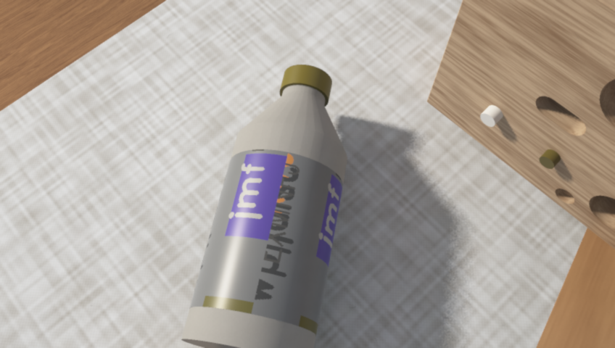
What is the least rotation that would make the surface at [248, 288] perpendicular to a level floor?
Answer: roughly 90°
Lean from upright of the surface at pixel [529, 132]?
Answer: roughly 0°
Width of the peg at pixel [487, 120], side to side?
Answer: roughly 1 centimeter
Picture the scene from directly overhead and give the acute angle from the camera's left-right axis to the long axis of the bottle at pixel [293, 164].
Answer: roughly 79°
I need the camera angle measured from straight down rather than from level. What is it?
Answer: roughly 23°
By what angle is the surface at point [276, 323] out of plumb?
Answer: roughly 62°
